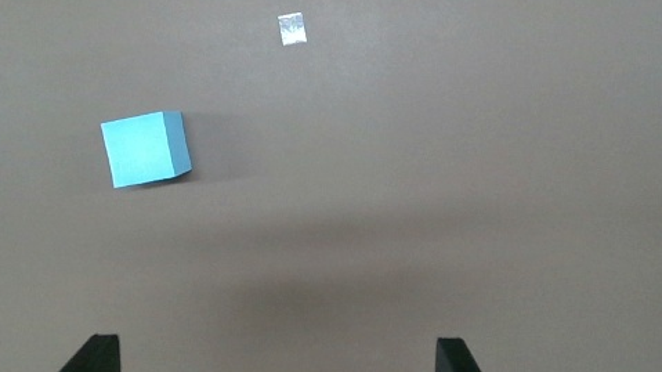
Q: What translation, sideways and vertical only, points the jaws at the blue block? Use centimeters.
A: left 14.7, then up 3.2
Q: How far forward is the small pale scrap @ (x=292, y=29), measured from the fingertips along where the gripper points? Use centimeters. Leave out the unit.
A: 39.4
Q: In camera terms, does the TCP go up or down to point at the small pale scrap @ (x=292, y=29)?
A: up
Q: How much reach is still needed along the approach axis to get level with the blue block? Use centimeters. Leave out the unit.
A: 33.9
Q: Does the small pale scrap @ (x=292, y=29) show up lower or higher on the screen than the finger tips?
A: higher
